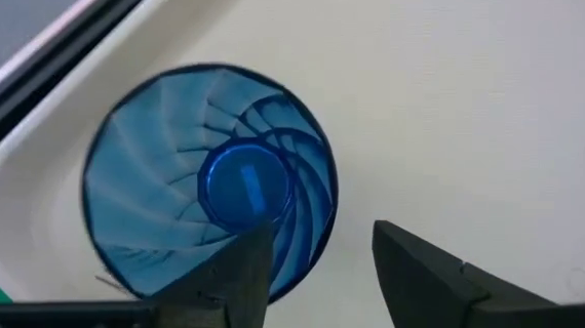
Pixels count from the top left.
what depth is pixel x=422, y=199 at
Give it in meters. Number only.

0.229

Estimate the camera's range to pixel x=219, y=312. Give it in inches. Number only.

2.0

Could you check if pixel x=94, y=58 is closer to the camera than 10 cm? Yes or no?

no

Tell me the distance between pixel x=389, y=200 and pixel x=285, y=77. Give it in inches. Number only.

4.4

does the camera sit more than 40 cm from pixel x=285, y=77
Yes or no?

no

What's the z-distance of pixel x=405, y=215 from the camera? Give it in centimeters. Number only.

22.8

